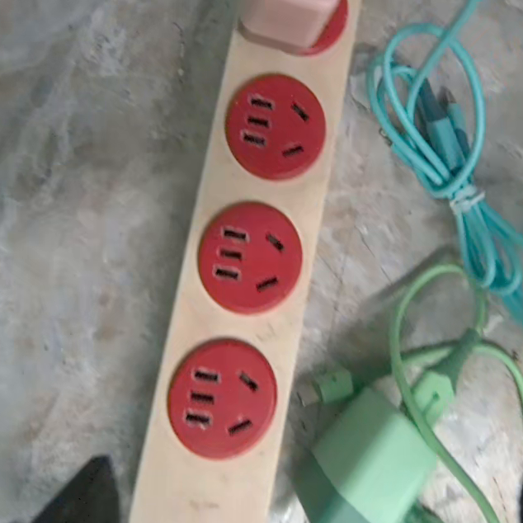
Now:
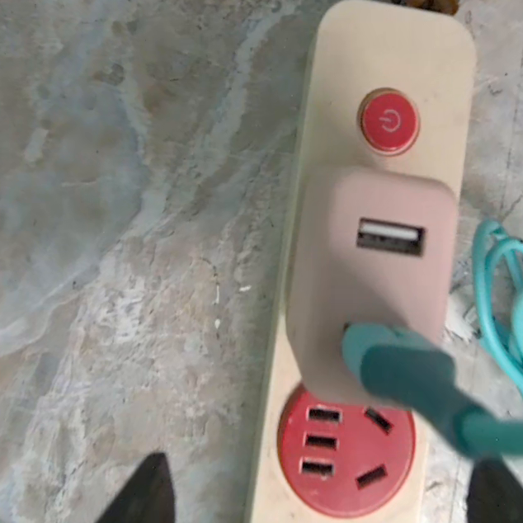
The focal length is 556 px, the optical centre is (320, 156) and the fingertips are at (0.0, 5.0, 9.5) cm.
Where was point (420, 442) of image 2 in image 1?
[328, 137]
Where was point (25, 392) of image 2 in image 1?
[23, 103]
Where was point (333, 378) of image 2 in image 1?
[269, 59]
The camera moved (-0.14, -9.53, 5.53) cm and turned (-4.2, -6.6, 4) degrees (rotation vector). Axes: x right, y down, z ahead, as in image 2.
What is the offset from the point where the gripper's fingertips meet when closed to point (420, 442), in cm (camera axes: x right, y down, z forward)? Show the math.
In image 1: (328, 137)
Lens distortion: small
Without the rotation = (328, 137) rotated by (4.2, 6.6, -4) degrees = (390, 93)
Parallax in y = 93 - 442 = -349 px
Pixels from centre = 93 - 156 = -63 px
Depth = (focal length * move down - pixels from centre * move ahead) / parallax = (556 * (-9.53) - (-63) * 5.53) / (-349) = (-5298.68 - (-348.39)) / (-349) = -4950.29 / (-349) = 14.2 cm
Right of the camera ≈ 2.6 cm
Down from the camera ≈ 6.8 cm
Offset = (right, down, depth) - fingertips = (2.6, 6.8, 14.2) - (0.0, 5.0, 9.5) = (2.6, 1.8, 4.7) cm
Between the fingers? no
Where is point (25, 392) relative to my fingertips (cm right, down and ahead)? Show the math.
In image 1: (23, 103)
Lens distortion: small
Without the rotation = (23, 103) rotated by (4.2, 6.6, -4) degrees = (95, 83)
Parallax in y = 83 - 392 = -309 px
Pixels from centre = 83 - 156 = -73 px
Depth = (focal length * move down - pixels from centre * move ahead) / parallax = (556 * (-9.53) - (-73) * 5.53) / (-309) = (-5298.68 - (-403.69)) / (-309) = -4894.99 / (-309) = 15.8 cm
Right of the camera ≈ -8.4 cm
Down from the camera ≈ 6.3 cm
Offset = (right, down, depth) - fingertips = (-8.4, 6.3, 15.8) - (0.0, 5.0, 9.5) = (-8.4, 1.3, 6.3) cm
Between the fingers? no
